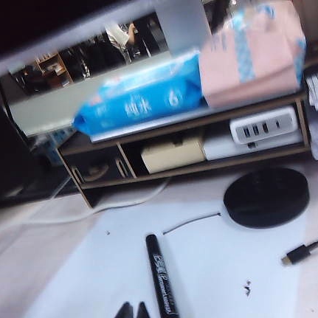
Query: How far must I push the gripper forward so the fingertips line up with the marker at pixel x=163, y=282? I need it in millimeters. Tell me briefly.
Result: Around 173 mm forward.
